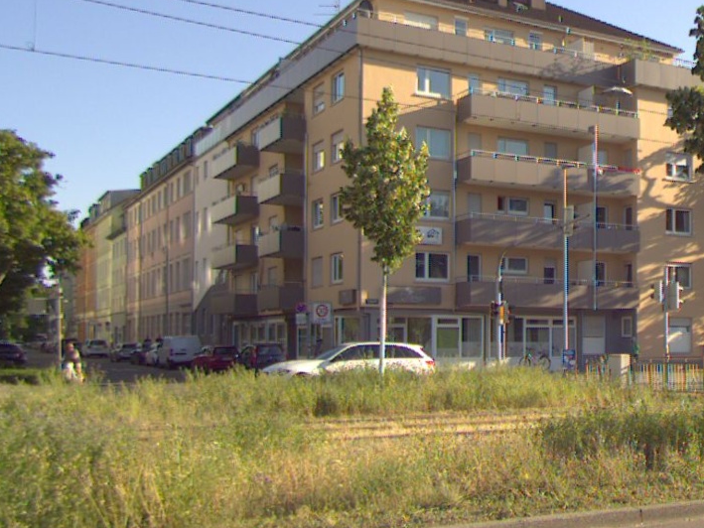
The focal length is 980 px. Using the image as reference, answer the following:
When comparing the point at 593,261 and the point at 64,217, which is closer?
the point at 64,217

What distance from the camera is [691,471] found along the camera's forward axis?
8.25 m

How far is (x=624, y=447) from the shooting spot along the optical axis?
32.7 feet

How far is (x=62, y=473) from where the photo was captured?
7610 millimetres

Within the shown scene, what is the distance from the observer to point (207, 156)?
72233mm

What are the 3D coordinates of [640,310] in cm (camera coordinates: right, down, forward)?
(1449, 219, 4773)

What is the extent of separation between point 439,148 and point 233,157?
1747cm

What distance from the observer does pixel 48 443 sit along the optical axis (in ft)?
25.6

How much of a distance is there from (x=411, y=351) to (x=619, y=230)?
23831 mm

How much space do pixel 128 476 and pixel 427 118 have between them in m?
39.7

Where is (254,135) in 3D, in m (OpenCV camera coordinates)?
(-4.90, -6.55, 55.12)

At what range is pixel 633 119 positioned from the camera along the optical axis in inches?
1895

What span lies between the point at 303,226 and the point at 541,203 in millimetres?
12283

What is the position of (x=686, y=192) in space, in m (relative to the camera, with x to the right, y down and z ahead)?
(17.37, -3.71, 49.15)

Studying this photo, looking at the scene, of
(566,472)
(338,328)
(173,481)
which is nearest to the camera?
(173,481)

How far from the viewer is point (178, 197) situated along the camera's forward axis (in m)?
80.3

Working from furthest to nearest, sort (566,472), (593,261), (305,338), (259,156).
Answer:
(259,156)
(593,261)
(305,338)
(566,472)

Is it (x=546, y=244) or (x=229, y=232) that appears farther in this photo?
(x=229, y=232)

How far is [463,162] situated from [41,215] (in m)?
17.3

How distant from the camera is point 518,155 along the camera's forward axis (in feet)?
149

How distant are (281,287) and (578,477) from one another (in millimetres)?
43375

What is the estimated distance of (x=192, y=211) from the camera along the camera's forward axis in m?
76.5

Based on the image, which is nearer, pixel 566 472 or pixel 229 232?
pixel 566 472
